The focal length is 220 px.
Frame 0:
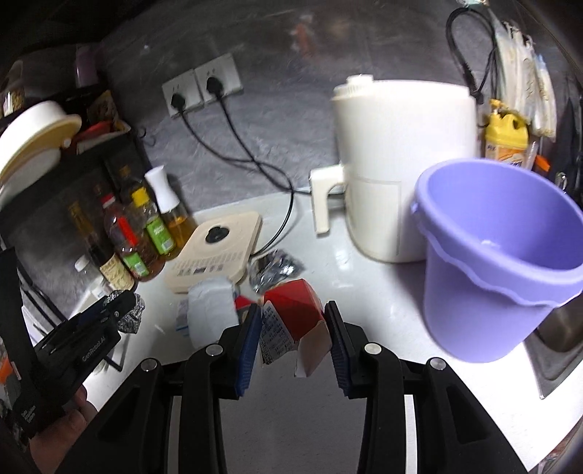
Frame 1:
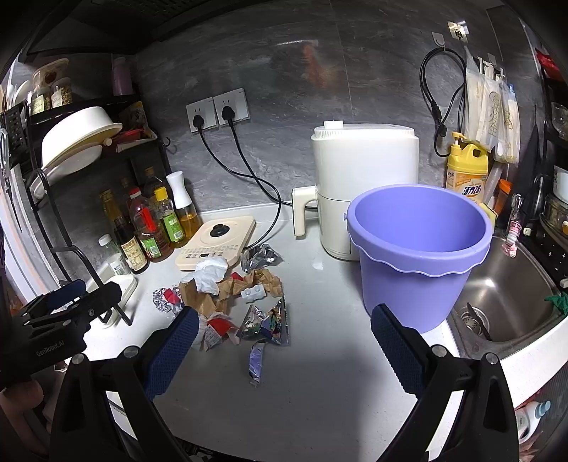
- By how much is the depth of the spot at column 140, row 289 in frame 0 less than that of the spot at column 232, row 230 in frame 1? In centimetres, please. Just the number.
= 14.9
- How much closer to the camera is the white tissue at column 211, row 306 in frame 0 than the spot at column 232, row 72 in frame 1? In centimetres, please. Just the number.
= 13.7
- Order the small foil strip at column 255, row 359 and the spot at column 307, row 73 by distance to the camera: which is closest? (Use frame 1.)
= small foil strip at column 255, row 359
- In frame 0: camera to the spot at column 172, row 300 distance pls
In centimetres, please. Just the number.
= 37.0
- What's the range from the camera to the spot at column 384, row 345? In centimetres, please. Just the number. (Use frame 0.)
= 22.6
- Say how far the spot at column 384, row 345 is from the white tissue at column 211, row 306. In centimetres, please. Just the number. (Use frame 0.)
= 22.7
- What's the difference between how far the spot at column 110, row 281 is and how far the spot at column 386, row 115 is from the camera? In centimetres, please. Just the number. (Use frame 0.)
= 18.2
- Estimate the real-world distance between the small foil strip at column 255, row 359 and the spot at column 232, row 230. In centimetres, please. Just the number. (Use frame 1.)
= 37.6
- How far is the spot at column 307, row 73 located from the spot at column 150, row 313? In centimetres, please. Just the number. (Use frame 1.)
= 66.1
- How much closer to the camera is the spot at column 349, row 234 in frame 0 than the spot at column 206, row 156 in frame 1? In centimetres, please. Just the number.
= 15.7
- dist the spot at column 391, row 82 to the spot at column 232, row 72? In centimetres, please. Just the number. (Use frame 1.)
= 40.6
